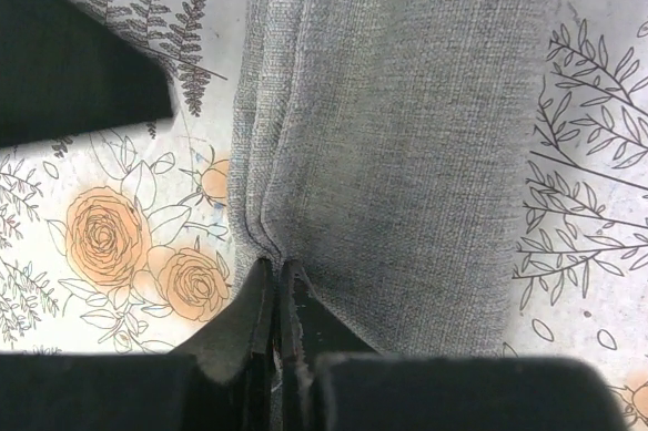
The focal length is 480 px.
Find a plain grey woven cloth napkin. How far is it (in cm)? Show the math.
Pixel: (394, 131)
Edges: (235, 123), (523, 152)
Size in pixels = √((523 − 235)² + (152 − 123)²) = 289 px
True size ≈ 8.3 cm
Distance = focal length × true size ÷ size in pixels = 480 × 8.3 ÷ 289 = 13.8 cm
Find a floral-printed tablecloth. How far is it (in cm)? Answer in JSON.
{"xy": [105, 235], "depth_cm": 18.3}
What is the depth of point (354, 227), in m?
0.140
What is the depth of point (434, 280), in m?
0.128
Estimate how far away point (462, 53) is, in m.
0.116
